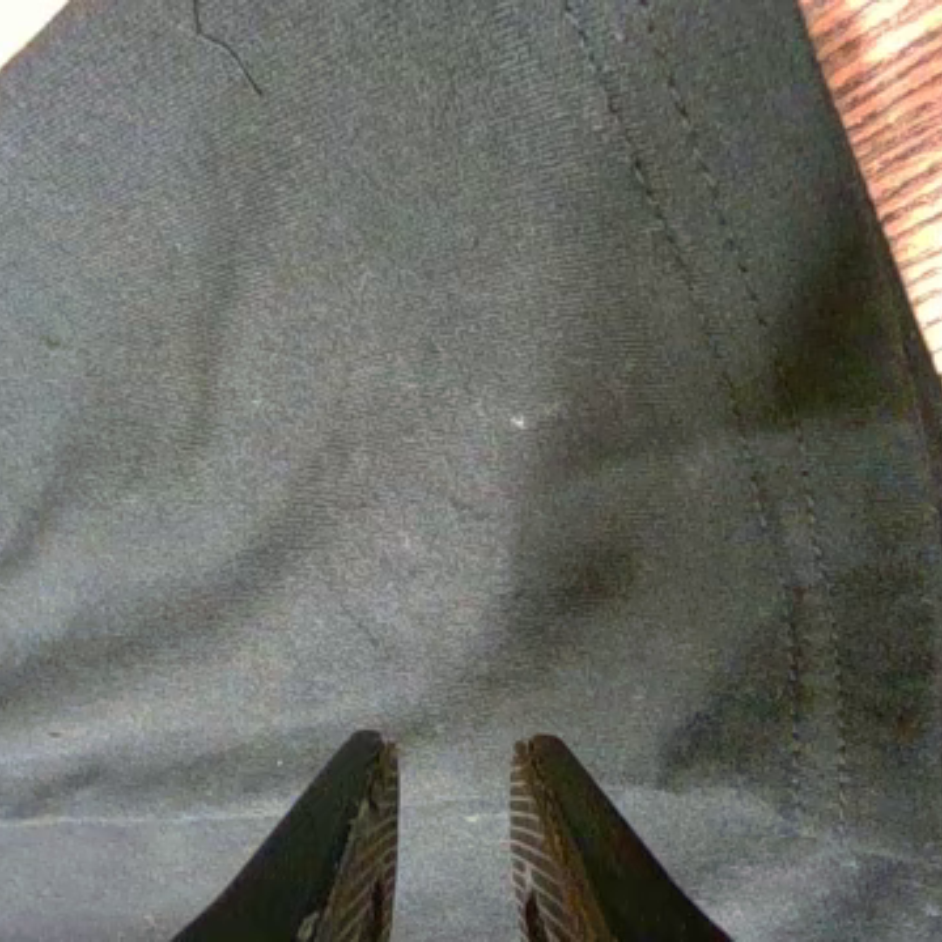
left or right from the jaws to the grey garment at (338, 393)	Left.
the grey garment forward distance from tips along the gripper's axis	5.8 cm.
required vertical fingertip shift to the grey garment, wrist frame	2.5 cm up.
